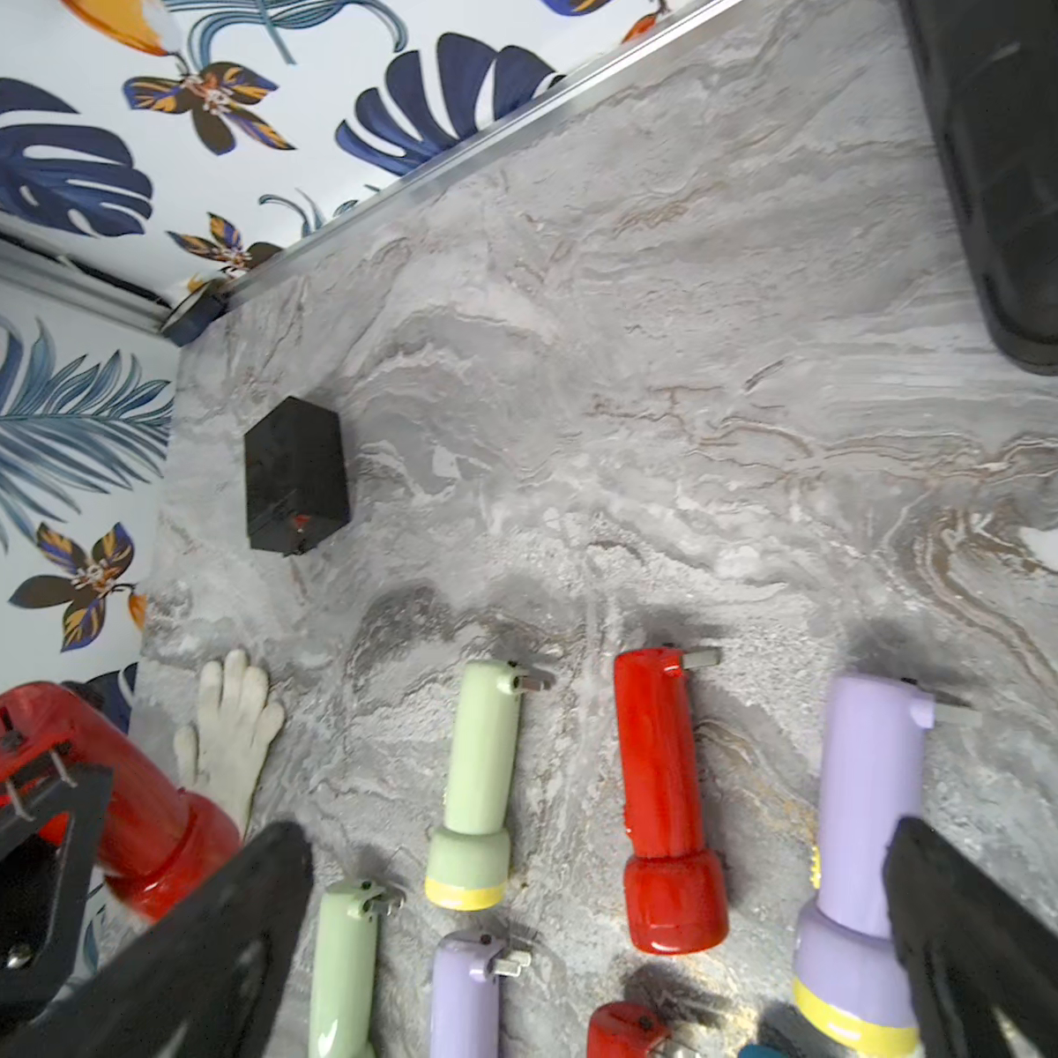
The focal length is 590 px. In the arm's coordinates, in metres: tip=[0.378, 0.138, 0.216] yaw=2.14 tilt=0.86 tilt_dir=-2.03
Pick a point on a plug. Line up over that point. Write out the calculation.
Plug: at (18, 777)
Spot straight below the gripper: (827, 749)
Error right in the picture ~ -0.229 m
Error up in the picture ~ -0.007 m
Picture right, in the arm's axes = (cos(yaw), sin(yaw)) = (cos(2.14), sin(2.14)) = (-0.539, 0.842)
Picture up, in the arm's axes = (-sin(yaw), cos(yaw)) = (-0.842, -0.539)
Move = error right * picture right + error up * picture up = -0.229 * (-0.539, 0.842) + (-0.007) * (-0.842, -0.539) = (0.129, -0.189) m
Goal = tip + move = (0.378, 0.138) + (0.129, -0.189) = (0.507, -0.051) m
Distance to move = sqrt(0.129**2 + (-0.189)**2) = 0.229 m
Lined up to begin with (within 0.02 m)? 0.229 >= 0.02, so no
